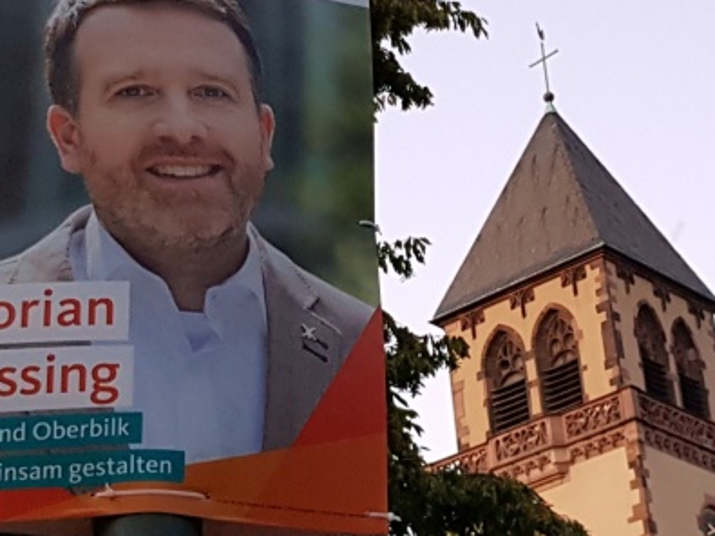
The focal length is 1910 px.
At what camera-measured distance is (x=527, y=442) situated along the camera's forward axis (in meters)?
51.7

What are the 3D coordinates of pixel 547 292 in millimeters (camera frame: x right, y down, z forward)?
(5411, 696, 54224)

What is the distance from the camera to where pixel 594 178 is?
57492 millimetres

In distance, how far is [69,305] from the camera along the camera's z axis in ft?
17.3

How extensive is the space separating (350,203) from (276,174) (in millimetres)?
250

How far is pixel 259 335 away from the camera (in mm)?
5532

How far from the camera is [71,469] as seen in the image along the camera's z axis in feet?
16.5

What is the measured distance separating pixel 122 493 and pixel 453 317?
169 ft

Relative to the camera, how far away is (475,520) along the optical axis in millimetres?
11342

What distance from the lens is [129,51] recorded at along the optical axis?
5.70m

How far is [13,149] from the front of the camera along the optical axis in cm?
552

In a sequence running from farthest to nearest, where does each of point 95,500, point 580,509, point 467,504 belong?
point 580,509 → point 467,504 → point 95,500

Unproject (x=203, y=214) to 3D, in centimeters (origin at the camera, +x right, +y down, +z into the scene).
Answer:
(-45, -16, 559)

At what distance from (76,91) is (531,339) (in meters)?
48.6

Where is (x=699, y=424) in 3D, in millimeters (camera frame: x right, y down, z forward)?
(9514, 4354, 52967)

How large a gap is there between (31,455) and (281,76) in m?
1.46

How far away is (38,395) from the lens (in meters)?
5.10

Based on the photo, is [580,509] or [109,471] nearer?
[109,471]

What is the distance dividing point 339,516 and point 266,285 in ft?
2.33

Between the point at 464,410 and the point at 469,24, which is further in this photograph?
the point at 464,410

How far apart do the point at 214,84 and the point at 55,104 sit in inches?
18.7

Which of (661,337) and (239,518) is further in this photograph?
(661,337)

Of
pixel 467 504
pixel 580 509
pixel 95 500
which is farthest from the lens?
pixel 580 509
